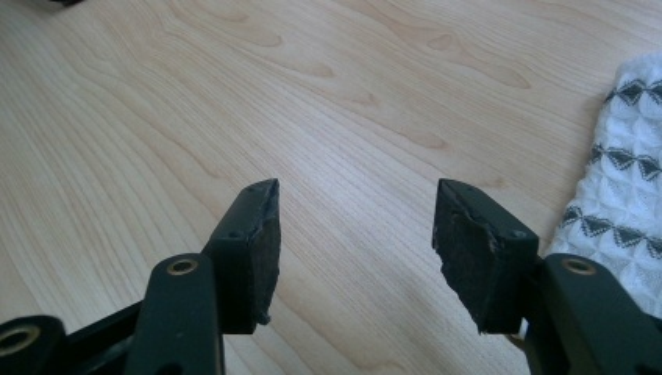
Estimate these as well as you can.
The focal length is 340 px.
I'd like the distance from the camera to the white waffle-weave cloth located at (623, 211). Measure in cm. Roughly is fine. 14
How far away does the spot at (530, 196) sit from the point where this was shot? Measure in cm. Roughly is fine. 16
Q: distance between the white waffle-weave cloth located at (623, 211) and the spot at (302, 303)? Measure in cm. Roughly is fine. 14
Is the spot at (169, 32) at a shallower depth than the spot at (556, 288)? Write 1 for yes and 0 for no. 0
Less than 30 centimeters between the lens and the spot at (228, 197)? Write 1 for yes and 0 for no. 1
What's the distance from my viewpoint to the spot at (400, 44)? Measure in cm. Roughly is fine. 21
Let me know the depth of the spot at (302, 303). Measure in cm. Roughly is fine. 16
